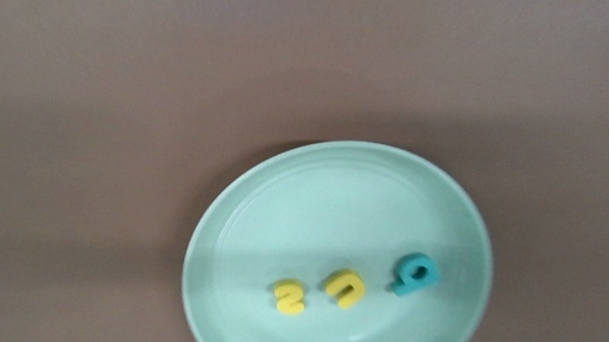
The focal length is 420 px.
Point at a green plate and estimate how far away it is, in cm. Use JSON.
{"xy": [320, 209], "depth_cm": 27.2}
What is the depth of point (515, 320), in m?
0.310
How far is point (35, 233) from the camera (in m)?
0.279
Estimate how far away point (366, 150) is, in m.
0.247
